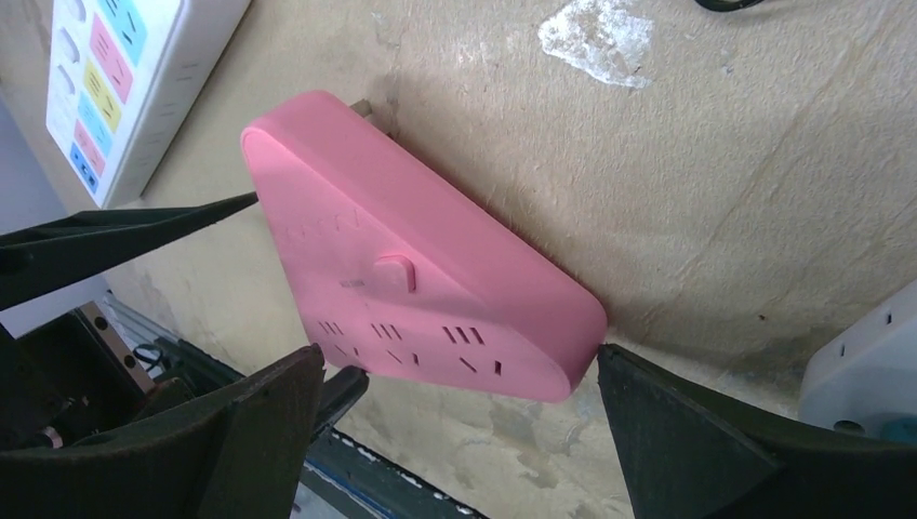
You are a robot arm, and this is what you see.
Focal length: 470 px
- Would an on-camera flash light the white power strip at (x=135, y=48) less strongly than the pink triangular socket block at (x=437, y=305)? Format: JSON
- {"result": "yes"}
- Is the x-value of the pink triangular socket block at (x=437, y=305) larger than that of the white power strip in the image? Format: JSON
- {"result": "yes"}
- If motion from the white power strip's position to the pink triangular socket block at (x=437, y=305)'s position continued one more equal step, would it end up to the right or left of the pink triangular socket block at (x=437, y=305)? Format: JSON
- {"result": "right"}
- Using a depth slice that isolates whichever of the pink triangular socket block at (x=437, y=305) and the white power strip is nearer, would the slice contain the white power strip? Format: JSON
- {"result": "no"}
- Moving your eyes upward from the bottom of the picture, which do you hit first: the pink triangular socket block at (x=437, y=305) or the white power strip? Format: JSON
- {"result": "the pink triangular socket block"}
